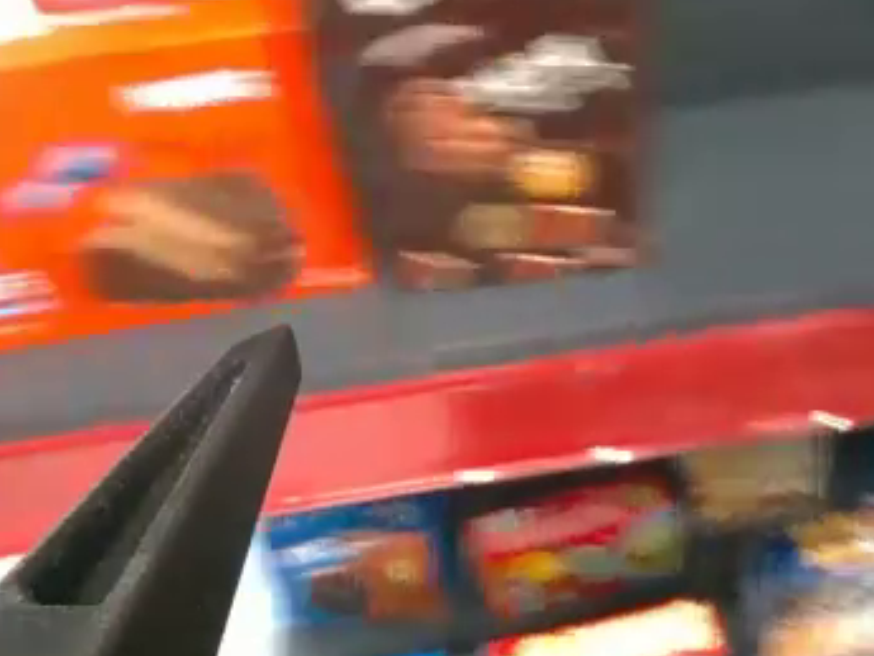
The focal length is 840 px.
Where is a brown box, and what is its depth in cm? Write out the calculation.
Pixel: (480, 110)
Edges: (333, 116), (642, 116)
Size in the image = 642 - 333 = 309 px
True size ≈ 8.8 cm
Distance from the camera = focal length · true size / size in the image = 840 · 8.8 / 309 = 23.9 cm
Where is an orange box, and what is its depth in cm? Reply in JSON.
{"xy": [46, 160], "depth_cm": 23.9}
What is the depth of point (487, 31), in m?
0.219
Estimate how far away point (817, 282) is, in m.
0.286
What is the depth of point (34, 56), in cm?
22.1
